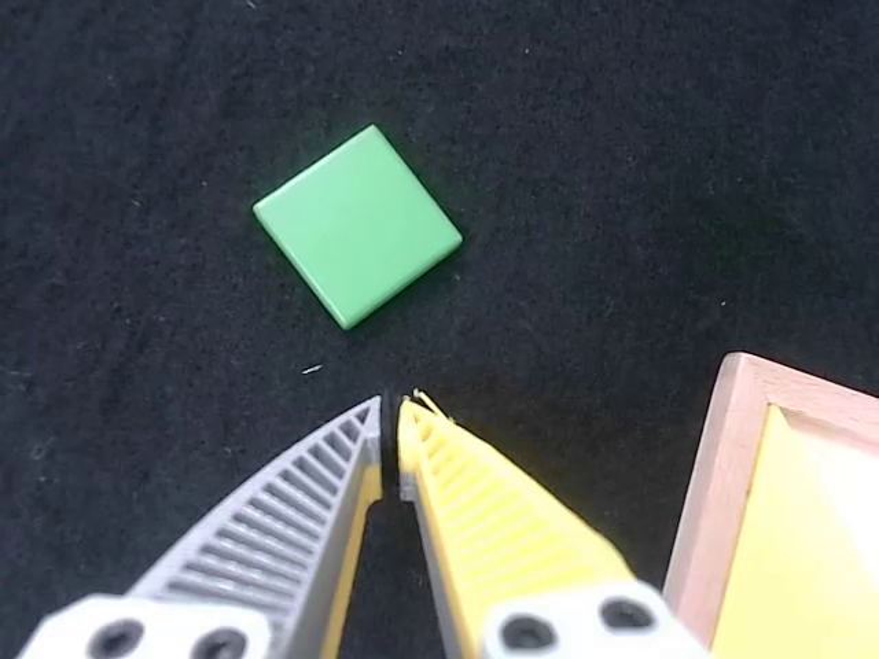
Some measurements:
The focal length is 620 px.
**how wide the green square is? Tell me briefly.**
I'd put it at 1.4 in.

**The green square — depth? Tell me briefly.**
Around 5.7 in.

